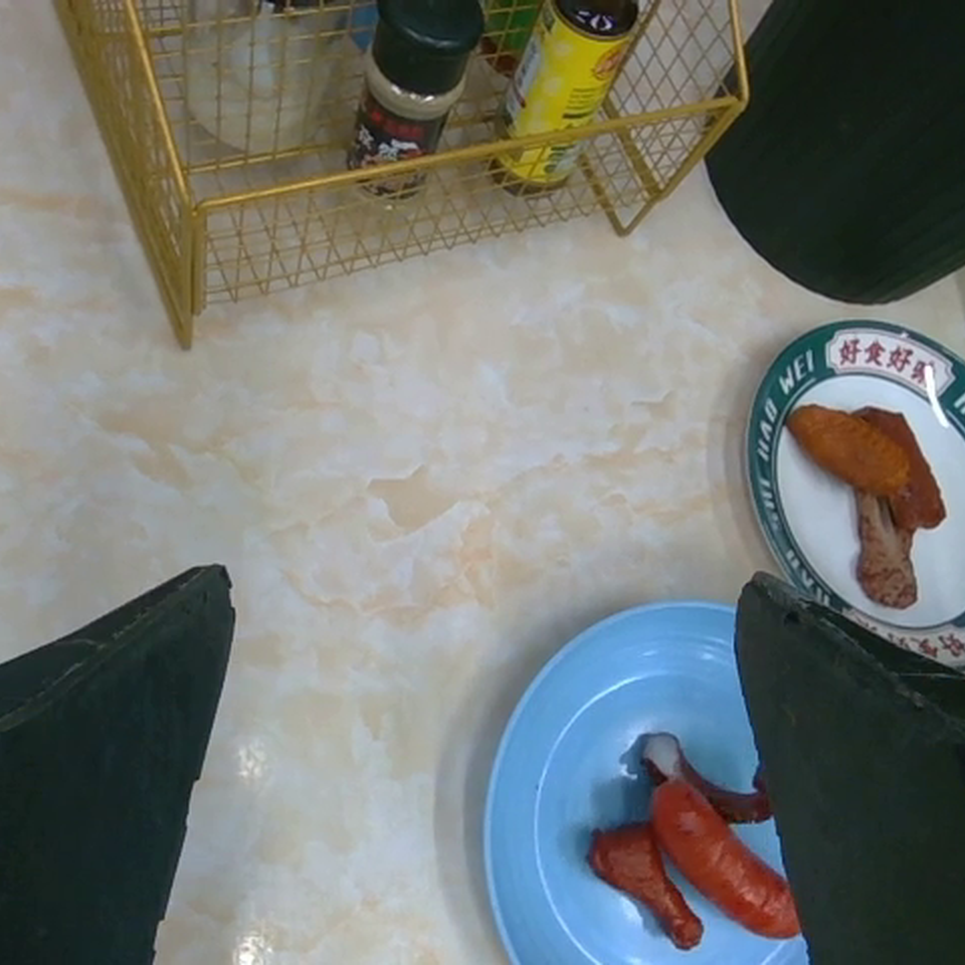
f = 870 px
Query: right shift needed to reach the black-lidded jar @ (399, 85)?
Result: no
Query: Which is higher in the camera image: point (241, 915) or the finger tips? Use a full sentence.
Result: In the camera image, the finger tips appear higher than point (241, 915).
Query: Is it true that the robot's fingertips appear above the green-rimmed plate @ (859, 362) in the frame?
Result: No.
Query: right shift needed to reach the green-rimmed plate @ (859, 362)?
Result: yes
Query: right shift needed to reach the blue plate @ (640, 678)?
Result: yes
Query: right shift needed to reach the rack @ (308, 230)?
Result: no
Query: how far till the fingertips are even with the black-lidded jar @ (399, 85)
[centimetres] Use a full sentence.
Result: Depth-wise, along the approach, the black-lidded jar @ (399, 85) lies in front of the fingers by 25.5 centimetres.
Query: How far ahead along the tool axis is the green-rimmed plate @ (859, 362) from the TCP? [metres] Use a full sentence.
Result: The approach-axis offset between the TCP and the green-rimmed plate @ (859, 362) is 0.296 metres.
